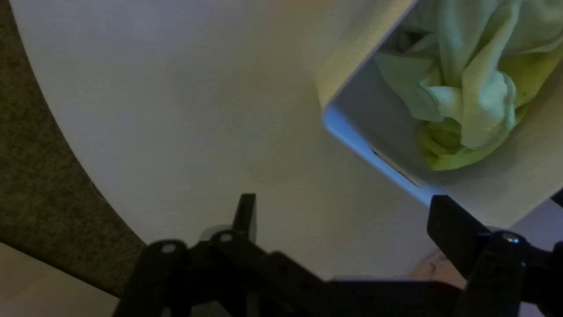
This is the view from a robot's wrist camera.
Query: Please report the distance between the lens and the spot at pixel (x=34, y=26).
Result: 43.6 centimeters.
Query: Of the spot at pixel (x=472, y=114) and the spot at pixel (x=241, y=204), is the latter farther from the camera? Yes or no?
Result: No.
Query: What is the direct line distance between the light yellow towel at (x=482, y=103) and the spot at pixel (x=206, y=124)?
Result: 38.2 centimeters.
